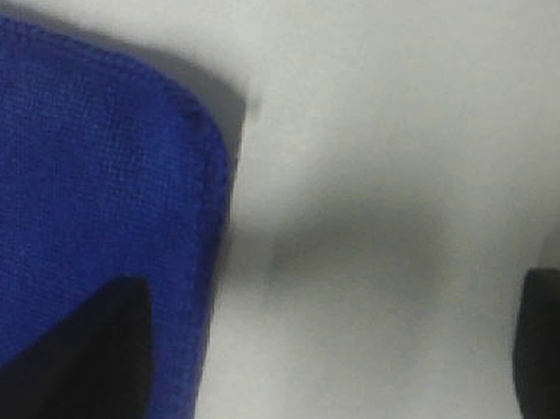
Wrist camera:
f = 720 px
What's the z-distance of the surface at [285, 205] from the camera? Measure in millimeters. 136 millimeters
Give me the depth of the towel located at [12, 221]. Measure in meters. 0.152 meters
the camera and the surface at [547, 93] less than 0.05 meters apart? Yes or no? no
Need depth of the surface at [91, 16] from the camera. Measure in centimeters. 14.1 centimeters
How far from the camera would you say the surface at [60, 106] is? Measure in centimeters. 14.4 centimeters
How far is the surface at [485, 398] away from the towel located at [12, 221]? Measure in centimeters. 9.8 centimeters
